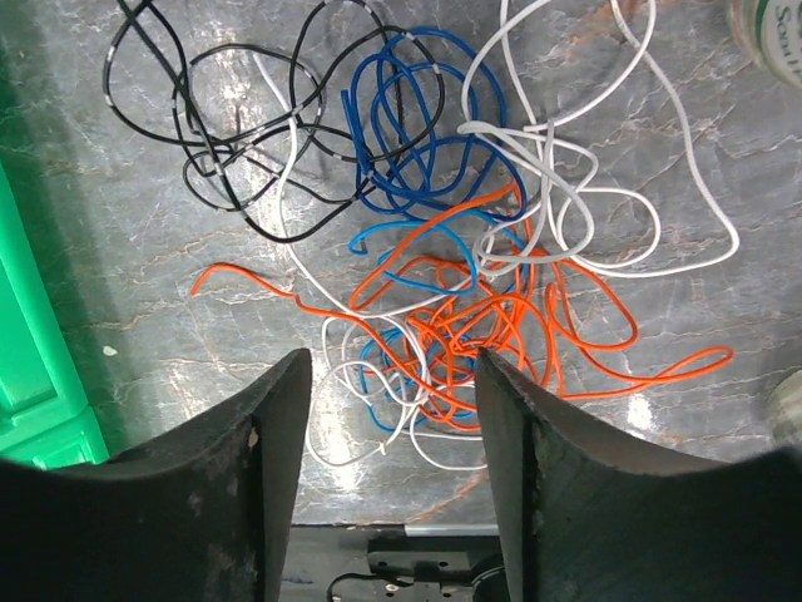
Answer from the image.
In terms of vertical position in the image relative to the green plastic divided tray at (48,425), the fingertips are further up.
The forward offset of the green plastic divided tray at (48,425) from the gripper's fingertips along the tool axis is 0.6 in.
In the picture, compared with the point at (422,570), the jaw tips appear higher.
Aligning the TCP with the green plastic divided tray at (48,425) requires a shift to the left.
